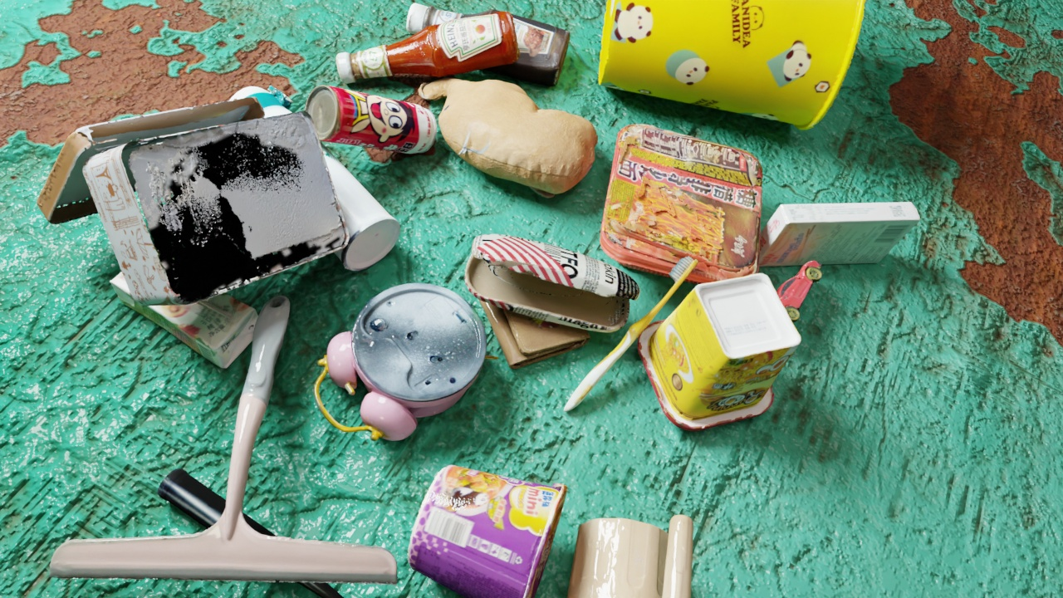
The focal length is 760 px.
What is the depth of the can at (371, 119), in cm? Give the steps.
Edge pixels: (306, 111), (437, 131)
Actual size ≈ 13.7 cm
Size in the image = √((437 - 306)² + (131 - 111)²) = 133 px
Depth = focal length · actual size / size in the image = 760 · 13.7 / 133 = 78.3 cm
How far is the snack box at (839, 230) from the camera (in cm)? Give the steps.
Edge pixels: (761, 232), (911, 228)
Actual size ≈ 16.1 cm
Size in the image = √((911 - 761)² + (232 - 228)²) = 150 px
Depth = focal length · actual size / size in the image = 760 · 16.1 / 150 = 81.6 cm
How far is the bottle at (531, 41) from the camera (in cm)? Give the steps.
Edge pixels: (406, 17), (564, 59)
Actual size ≈ 19.9 cm
Size in the image = √((564 - 406)² + (59 - 17)²) = 163 px
Depth = focal length · actual size / size in the image = 760 · 19.9 / 163 = 92.8 cm
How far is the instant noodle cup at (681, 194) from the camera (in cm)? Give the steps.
Edge pixels: (604, 204), (761, 203)
Actual size ≈ 16.5 cm
Size in the image = √((761 - 604)² + (204 - 203)²) = 157 px
Depth = focal length · actual size / size in the image = 760 · 16.5 / 157 = 79.9 cm
